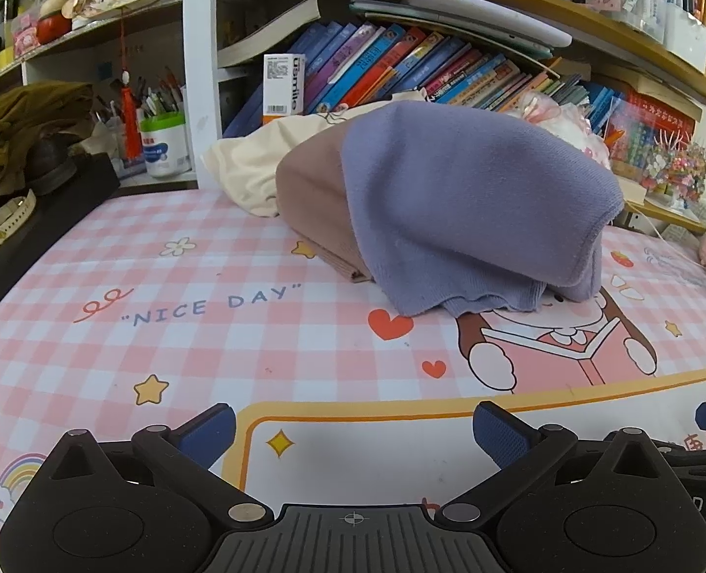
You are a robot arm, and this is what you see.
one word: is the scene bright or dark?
bright
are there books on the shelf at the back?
yes, a row of them
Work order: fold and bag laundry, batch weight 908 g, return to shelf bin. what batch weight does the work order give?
908 g
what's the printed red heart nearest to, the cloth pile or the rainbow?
the cloth pile
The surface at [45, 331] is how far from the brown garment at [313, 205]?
around 27cm
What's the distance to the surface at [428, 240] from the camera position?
around 27cm
